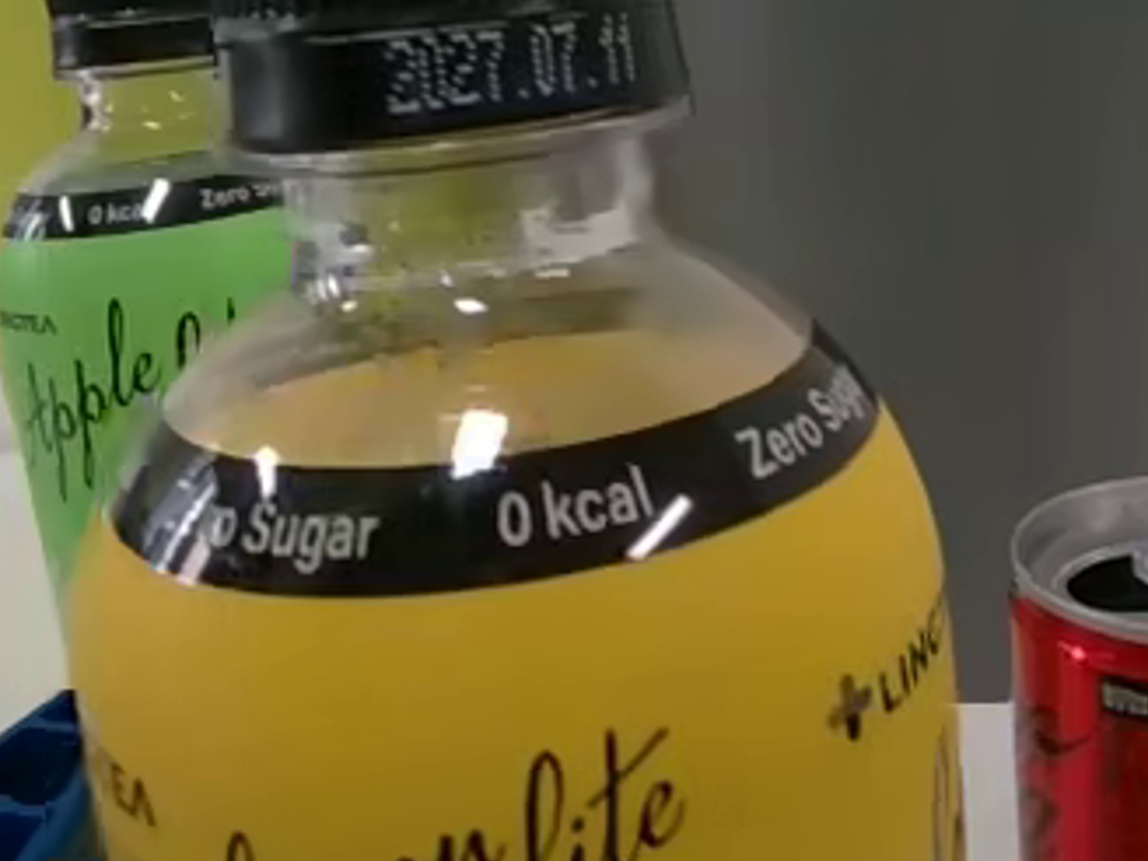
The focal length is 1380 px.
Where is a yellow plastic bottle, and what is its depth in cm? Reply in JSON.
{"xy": [544, 806], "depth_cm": 7.5}
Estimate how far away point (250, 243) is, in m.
0.220
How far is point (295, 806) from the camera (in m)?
0.075
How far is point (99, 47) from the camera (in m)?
0.221
